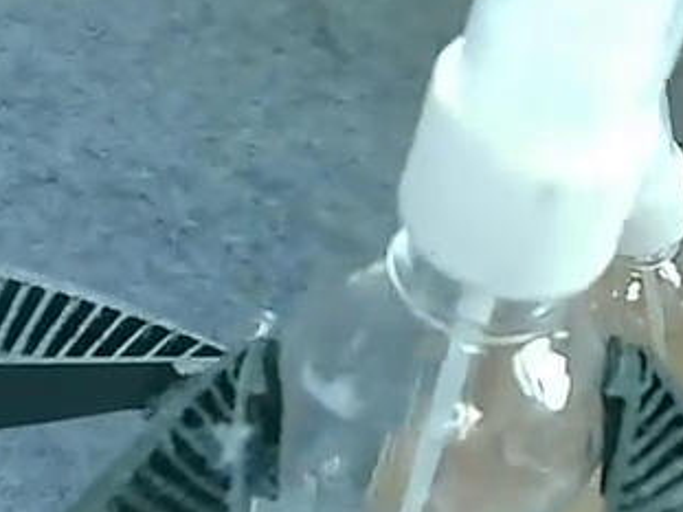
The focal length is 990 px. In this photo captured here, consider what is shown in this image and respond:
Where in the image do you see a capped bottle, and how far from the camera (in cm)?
[405,383], 10.9 cm

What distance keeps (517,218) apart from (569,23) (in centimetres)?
2.1

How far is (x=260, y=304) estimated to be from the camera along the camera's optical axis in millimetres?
328

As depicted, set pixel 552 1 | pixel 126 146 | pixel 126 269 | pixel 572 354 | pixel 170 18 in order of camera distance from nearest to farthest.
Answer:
1. pixel 552 1
2. pixel 572 354
3. pixel 126 269
4. pixel 126 146
5. pixel 170 18

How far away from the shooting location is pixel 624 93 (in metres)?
0.09

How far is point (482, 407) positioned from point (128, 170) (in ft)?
0.90

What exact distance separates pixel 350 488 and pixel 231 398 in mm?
18

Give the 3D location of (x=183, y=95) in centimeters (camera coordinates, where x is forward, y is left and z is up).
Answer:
(37.9, 5.9, 6.0)

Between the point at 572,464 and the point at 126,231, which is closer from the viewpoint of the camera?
the point at 572,464

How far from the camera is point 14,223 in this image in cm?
34.9

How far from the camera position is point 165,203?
35.2cm

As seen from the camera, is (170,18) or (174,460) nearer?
(174,460)

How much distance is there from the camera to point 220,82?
0.38 m

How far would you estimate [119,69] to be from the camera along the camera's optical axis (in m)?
0.39

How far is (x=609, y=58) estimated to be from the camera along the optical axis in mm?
82

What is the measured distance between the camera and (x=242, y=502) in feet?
0.32

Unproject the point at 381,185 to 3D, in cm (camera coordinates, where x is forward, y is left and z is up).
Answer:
(35.3, -1.4, 2.5)

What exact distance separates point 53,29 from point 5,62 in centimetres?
2.3
